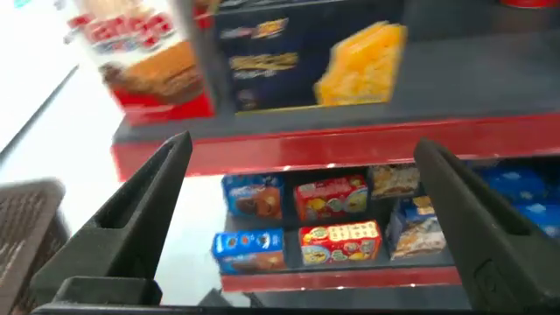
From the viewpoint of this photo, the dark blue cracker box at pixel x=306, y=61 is 0.250 m away.
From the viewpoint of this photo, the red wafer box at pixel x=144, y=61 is 0.250 m away.
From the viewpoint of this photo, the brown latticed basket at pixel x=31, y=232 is 0.300 m away.
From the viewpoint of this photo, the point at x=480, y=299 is 0.082 m away.
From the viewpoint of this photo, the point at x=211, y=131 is 0.293 m away.
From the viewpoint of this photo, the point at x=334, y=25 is 0.228 m away.
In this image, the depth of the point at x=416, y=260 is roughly 0.577 m.
